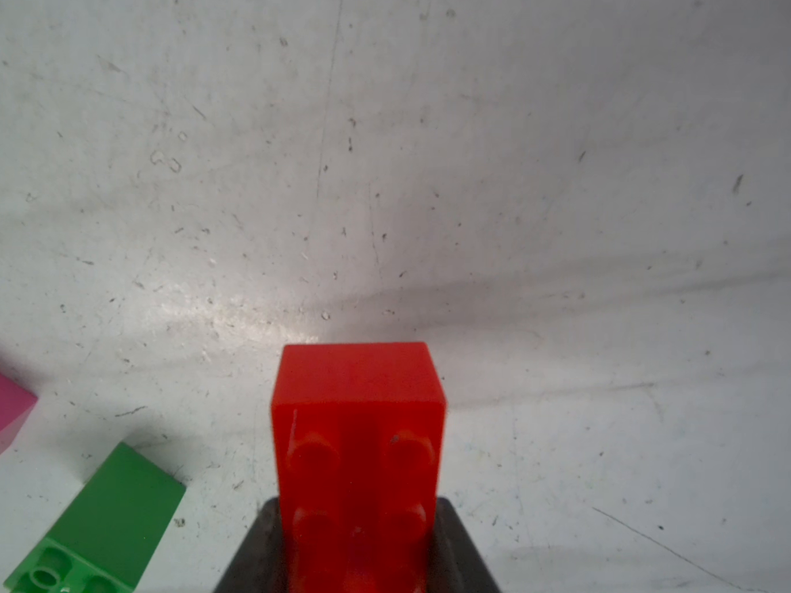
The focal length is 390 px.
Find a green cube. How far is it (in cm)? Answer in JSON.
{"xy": [83, 566], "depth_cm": 11.9}
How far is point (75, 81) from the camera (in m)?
0.105
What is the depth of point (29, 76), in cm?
10.5
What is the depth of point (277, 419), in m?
0.071
